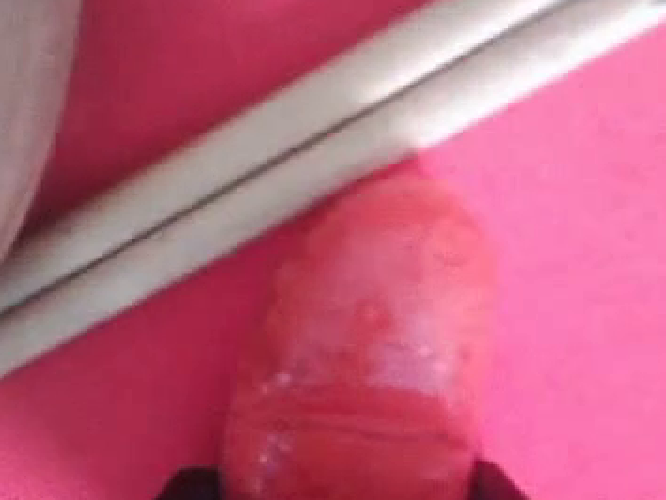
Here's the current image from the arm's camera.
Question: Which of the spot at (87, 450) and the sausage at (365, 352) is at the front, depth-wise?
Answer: sausage at (365, 352)

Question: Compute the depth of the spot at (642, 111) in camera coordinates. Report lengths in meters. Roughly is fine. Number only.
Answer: 0.11

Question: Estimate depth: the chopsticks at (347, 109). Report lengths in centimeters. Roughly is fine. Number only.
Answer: 11

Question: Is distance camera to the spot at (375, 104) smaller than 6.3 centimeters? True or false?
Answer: false

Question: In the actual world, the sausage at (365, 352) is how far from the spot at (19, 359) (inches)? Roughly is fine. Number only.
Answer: 2

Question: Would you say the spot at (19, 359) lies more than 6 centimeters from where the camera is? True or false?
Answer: true

